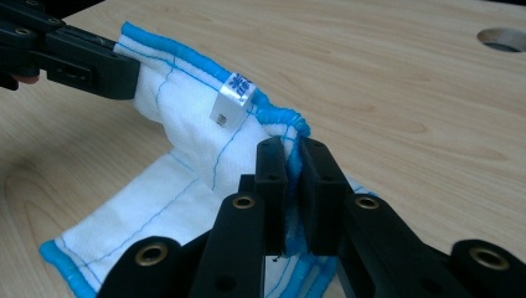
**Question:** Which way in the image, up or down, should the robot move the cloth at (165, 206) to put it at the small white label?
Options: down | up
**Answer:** up

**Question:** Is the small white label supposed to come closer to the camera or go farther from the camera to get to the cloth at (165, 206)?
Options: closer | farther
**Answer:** farther

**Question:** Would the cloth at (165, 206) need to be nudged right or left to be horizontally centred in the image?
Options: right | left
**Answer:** right

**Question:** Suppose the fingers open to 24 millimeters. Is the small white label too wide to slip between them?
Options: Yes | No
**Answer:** No

